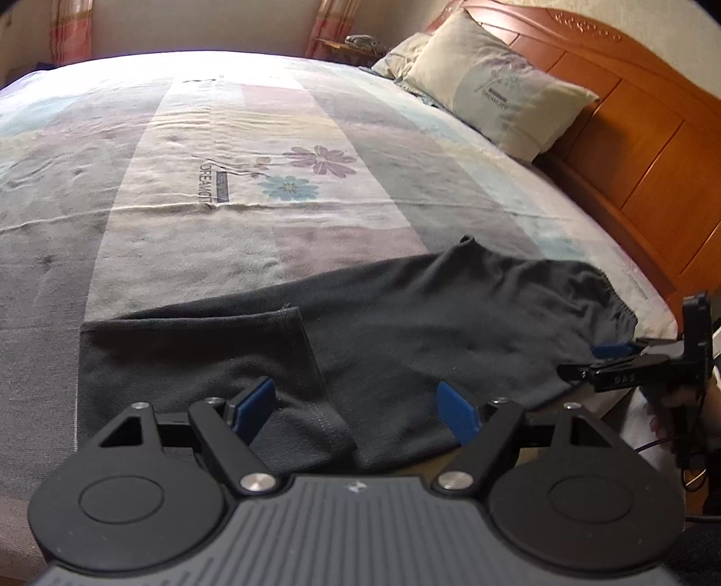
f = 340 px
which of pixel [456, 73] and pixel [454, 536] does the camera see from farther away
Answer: pixel [456, 73]
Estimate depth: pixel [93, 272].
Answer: 22 centimetres
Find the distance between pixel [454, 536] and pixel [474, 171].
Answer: 70 centimetres
